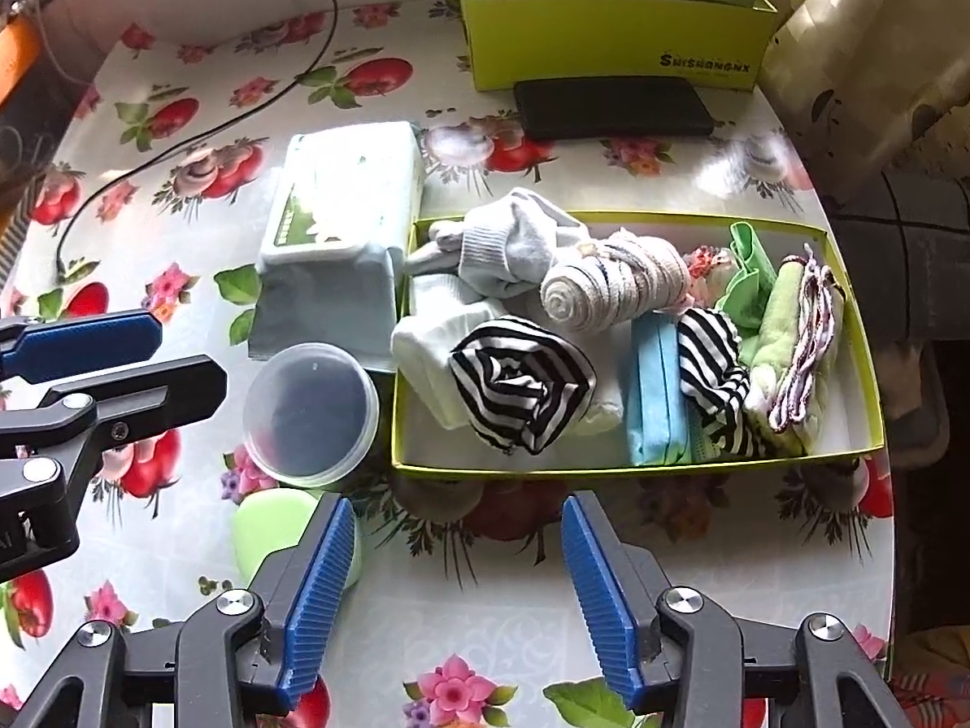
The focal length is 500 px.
how far away is the yellow-green box at pixel column 520, row 37 from the camera in this shot Answer: 33.6 centimeters
Does the black-and-white striped sock at pixel column 525, row 381 surpass 4.1 centimeters in width? Answer: yes
Range to the black-and-white striped sock at pixel column 525, row 381? Answer: 22.7 centimeters
